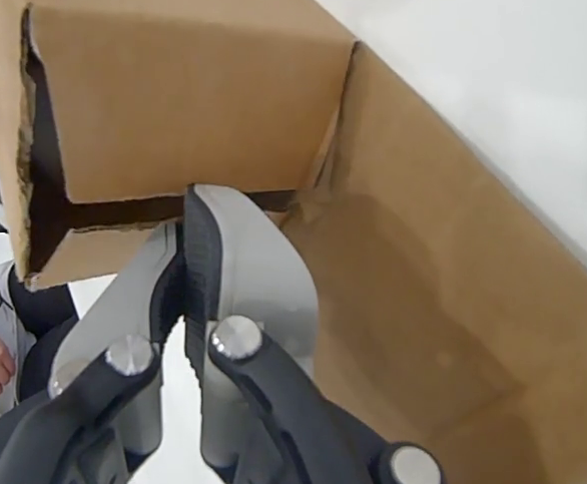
Q1. Camera-to-spot at pixel x=253, y=221 range (cm)? Answer in a sentence.
A1. I'd say 10.4 cm.

Q2. How much distance separates the camera from the carton near x=156, y=62 (cm)? Tell me briefly.
A2. About 9.7 cm from the camera.

Q3. What's the length of the vector from the carton near x=156, y=62 to the spot at pixel x=195, y=200 (cm)? Tell me briefly.
A3. About 3.3 cm, straight-line.

Q4. What distance separates the spot at pixel x=195, y=200 from the camera (cm)? Tell me briefly.
A4. Somewhere near 11.2 cm.

Q5. What distance is the spot at pixel x=582, y=369 from the camera at (cm)? Tell me briefly.
A5. Estimated at 9.3 cm.

Q6. distance the spot at pixel x=528, y=353 and the spot at pixel x=478, y=292
(in cm) Tell me briefly.
A6. About 1.5 cm apart.

